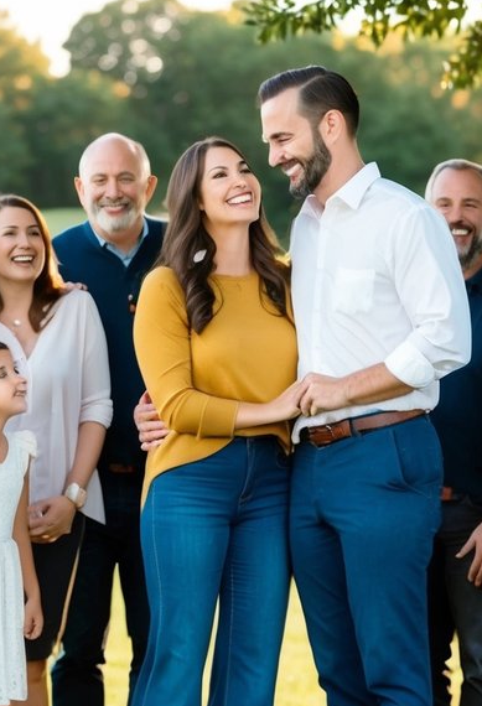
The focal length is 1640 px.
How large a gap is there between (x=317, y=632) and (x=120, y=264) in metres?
2.00

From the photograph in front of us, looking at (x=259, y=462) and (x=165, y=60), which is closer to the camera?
(x=259, y=462)

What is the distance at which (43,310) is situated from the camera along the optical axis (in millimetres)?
6655

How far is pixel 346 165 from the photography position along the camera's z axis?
5587mm

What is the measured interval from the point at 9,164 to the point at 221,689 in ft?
179

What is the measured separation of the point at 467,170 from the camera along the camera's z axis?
6855mm

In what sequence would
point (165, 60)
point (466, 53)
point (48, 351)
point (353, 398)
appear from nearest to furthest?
point (353, 398)
point (48, 351)
point (466, 53)
point (165, 60)

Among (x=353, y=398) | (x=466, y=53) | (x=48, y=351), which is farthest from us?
(x=466, y=53)

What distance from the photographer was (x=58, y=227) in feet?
186

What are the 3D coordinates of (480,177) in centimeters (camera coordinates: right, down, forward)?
(100, -73, 685)

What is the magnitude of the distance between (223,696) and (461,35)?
519cm

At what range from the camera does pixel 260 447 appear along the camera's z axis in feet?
18.6

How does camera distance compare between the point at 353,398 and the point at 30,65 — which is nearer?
the point at 353,398

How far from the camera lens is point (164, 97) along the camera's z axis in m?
62.7

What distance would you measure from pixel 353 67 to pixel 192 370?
62.0 meters

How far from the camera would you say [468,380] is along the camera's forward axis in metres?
6.75

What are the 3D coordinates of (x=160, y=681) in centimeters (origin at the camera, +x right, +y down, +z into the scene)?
(-28, 113, 576)

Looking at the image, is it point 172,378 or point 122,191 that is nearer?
point 172,378

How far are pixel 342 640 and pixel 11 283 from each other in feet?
6.41

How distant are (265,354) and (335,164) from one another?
0.69 m

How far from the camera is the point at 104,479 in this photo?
704 centimetres

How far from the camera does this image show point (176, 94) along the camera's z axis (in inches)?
2460

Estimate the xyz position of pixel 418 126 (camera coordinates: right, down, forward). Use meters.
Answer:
(7.10, -9.06, 65.40)
